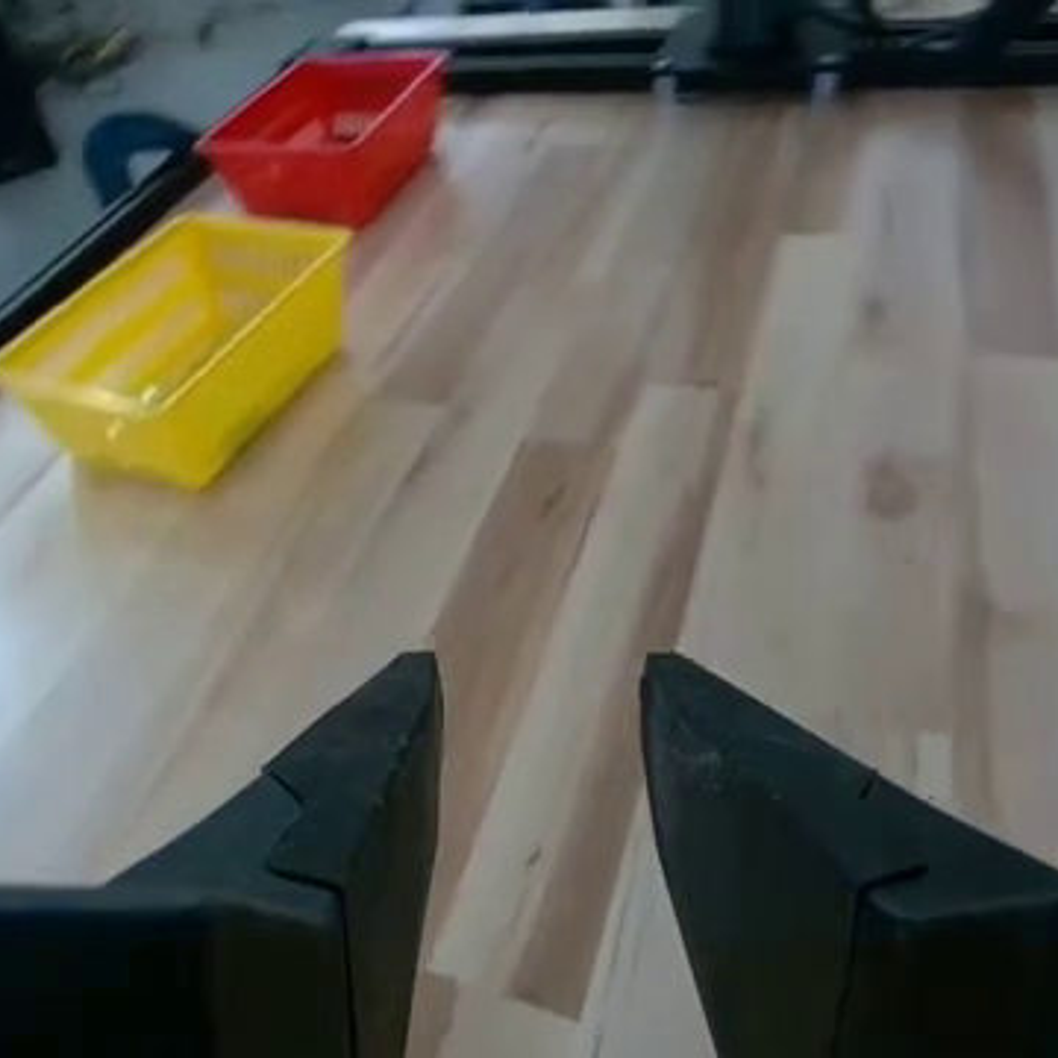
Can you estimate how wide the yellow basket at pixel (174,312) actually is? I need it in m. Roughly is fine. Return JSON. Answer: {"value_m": 0.16}
